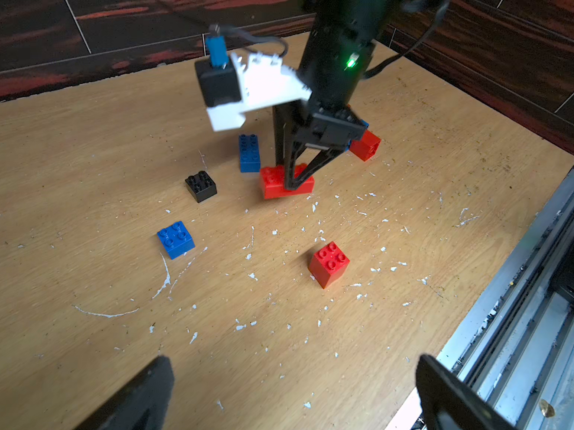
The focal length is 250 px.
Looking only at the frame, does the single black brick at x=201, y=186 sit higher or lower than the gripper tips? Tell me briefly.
In the frame, the single black brick at x=201, y=186 appears higher than the gripper tips.
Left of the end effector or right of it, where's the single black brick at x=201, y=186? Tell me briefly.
From what I can see, left.
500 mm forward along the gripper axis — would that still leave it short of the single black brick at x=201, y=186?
No
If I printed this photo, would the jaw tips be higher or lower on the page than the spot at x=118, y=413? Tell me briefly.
The jaw tips are higher in the photo.
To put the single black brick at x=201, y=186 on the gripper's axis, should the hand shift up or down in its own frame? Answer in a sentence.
You'd move down.
